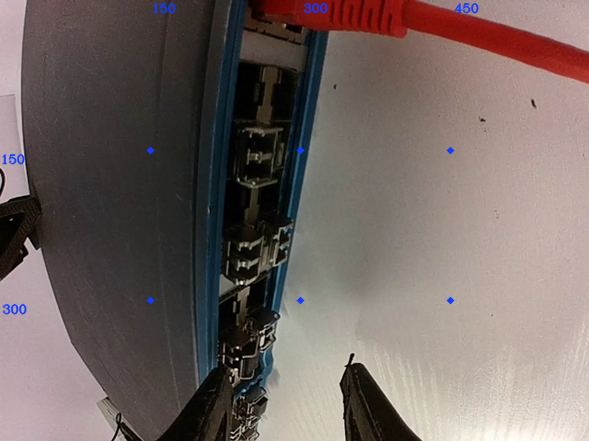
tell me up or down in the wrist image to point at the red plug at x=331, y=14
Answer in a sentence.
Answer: Per the wrist feed, pointing the jaws at the red plug at x=331, y=14 needs a move up.
